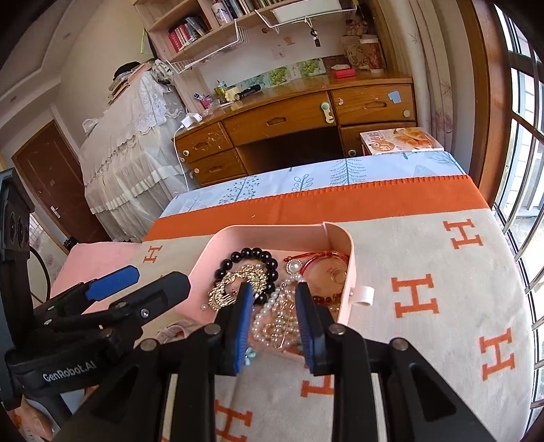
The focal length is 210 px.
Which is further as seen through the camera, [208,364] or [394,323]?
[394,323]

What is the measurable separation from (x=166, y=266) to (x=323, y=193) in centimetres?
29.4

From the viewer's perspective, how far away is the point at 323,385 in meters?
0.139

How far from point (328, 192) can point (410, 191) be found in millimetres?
128

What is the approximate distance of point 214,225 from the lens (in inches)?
14.60

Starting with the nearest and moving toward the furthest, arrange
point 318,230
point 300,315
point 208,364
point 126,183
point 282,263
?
point 208,364 → point 300,315 → point 318,230 → point 282,263 → point 126,183

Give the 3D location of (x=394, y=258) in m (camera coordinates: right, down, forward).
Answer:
(0.134, 0.039, 0.203)

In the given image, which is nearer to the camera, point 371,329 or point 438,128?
point 371,329

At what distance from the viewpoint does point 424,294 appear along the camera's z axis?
159 mm

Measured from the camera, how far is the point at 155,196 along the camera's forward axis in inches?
49.13

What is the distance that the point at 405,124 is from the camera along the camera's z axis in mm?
669

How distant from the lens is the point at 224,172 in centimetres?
111.7

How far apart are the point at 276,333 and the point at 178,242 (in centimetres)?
27.6

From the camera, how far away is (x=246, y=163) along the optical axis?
106.8 cm

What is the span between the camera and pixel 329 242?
0.226 m

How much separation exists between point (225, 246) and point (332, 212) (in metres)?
0.154

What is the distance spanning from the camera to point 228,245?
0.917ft

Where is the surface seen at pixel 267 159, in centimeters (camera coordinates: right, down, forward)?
(-2.8, -35.5, 119.0)

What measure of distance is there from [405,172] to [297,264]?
9.31 inches

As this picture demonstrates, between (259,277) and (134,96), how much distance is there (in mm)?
1426

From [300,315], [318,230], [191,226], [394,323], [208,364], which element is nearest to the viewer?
[208,364]

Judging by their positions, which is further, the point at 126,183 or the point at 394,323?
the point at 126,183

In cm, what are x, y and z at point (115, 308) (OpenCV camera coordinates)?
(-7.5, 4.0, 7.4)
